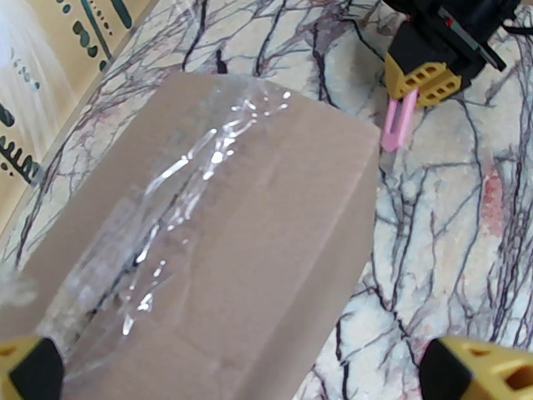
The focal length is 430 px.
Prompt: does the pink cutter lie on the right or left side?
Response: right

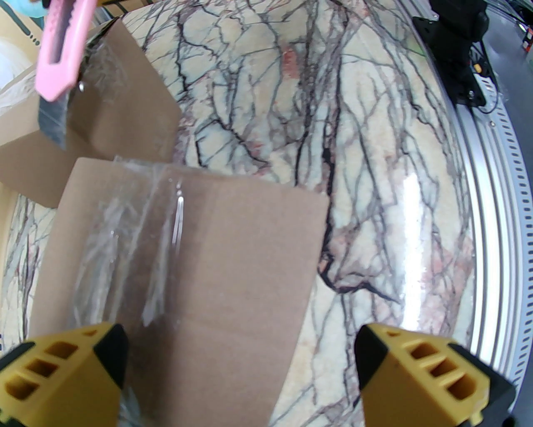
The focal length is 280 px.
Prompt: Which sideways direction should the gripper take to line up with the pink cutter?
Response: left

